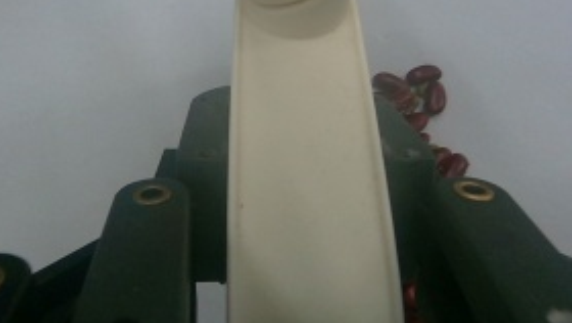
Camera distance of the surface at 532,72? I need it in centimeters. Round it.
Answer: 20 cm from the camera.
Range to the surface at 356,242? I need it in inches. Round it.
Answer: 3 in, roughly.
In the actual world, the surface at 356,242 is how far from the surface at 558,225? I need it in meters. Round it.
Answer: It's about 0.13 m.
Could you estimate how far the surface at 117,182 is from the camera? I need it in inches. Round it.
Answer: 7 in or so.
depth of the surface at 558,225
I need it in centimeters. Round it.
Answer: Looks like 17 cm.
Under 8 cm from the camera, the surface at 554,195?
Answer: no
